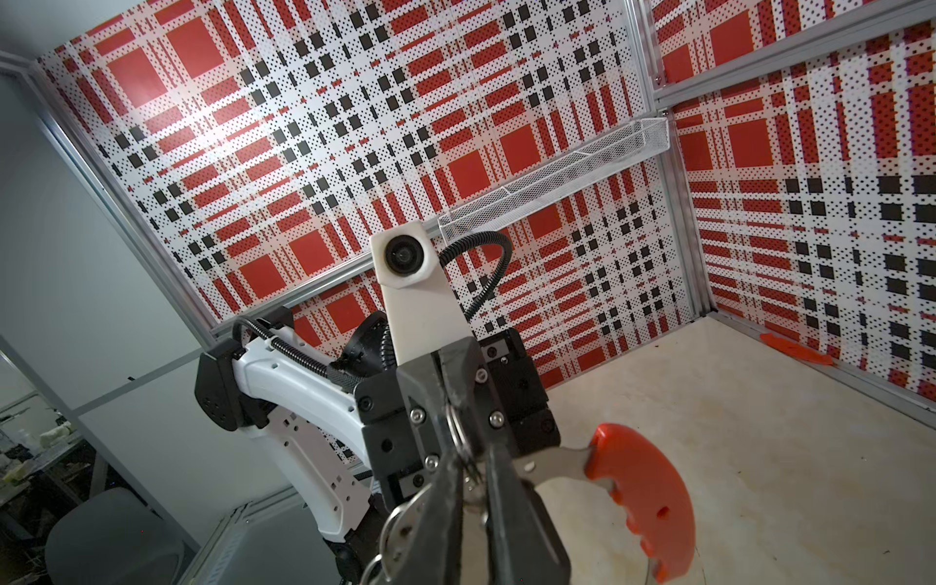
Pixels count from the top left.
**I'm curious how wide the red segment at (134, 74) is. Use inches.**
2.6 in.

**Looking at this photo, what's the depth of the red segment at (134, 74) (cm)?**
57.7 cm.

